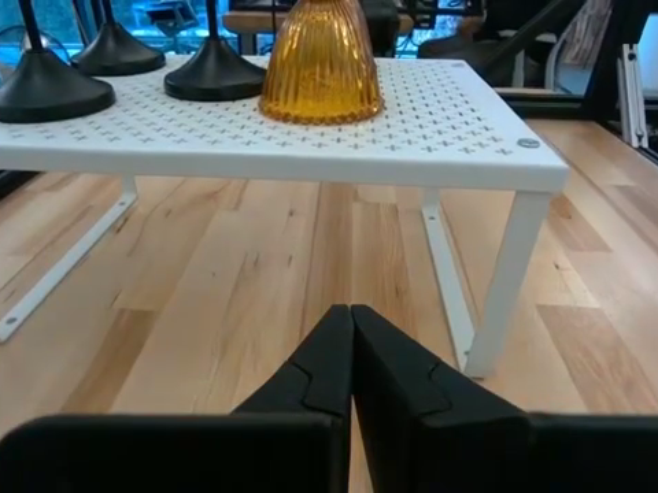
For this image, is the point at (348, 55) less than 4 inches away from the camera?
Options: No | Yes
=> No
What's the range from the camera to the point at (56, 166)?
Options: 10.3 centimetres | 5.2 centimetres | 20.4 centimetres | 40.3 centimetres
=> 20.4 centimetres
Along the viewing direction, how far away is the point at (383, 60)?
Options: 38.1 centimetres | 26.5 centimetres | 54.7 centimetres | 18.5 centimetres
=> 38.1 centimetres
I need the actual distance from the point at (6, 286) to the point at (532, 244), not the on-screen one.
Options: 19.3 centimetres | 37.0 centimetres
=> 37.0 centimetres
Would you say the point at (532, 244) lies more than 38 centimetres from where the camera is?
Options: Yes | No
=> No
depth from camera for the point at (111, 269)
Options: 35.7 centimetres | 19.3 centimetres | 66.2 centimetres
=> 35.7 centimetres
